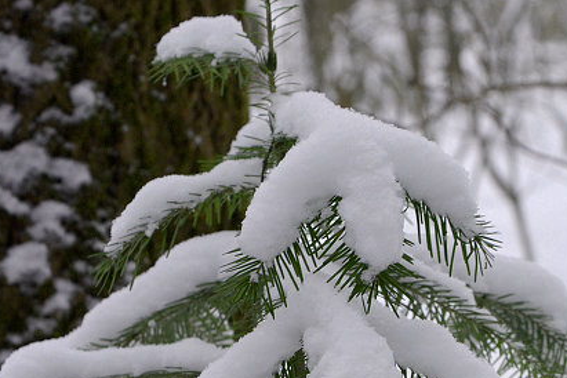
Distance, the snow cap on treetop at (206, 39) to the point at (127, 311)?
19.8 cm
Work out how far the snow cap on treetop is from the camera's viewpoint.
80.7 cm
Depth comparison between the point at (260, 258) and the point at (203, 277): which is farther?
the point at (203, 277)
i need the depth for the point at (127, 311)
84.8 cm
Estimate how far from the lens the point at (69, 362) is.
82.8 cm
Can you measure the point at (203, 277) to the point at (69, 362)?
11.0 cm
